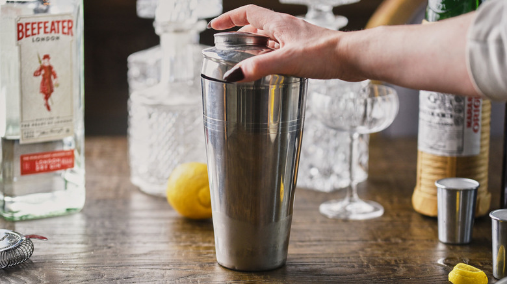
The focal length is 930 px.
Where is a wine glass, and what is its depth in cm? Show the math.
Location: (355, 124)
Endpoints: (349, 218), (359, 82)
Size in pixels = sqrt((359 - 349)**2 + (218 - 82)**2) = 136 px
Actual size ~ 15.3 cm
Distance from the camera = focal length * actual size / size in pixels = 930 * 15.3 / 136 = 104.6 cm
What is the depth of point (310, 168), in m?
1.186
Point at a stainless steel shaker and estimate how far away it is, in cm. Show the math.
Location: (251, 154)
Endpoints: (244, 34), (257, 269)
Size in pixels = sqrt((257 - 244)**2 + (269 - 34)**2) = 235 px
Actual size ~ 21.4 cm
Distance from the camera = focal length * actual size / size in pixels = 930 * 21.4 / 235 = 84.7 cm
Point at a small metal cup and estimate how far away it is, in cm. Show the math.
Location: (456, 209)
Endpoints: (454, 243), (457, 177)
Size in pixels = sqrt((457 - 454)**2 + (243 - 177)**2) = 66 px
Actual size ~ 6.7 cm
Distance from the camera = focal length * actual size / size in pixels = 930 * 6.7 / 66 = 94.4 cm
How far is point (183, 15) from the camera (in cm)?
113.1
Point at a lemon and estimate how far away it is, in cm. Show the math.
Location: (190, 190)
Endpoints: (184, 163), (195, 218)
Size in pixels = sqrt((195 - 184)**2 + (218 - 163)**2) = 56 px
Actual size ~ 6.1 cm
Distance from the camera = focal length * actual size / size in pixels = 930 * 6.1 / 56 = 101.3 cm
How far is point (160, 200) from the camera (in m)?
1.103
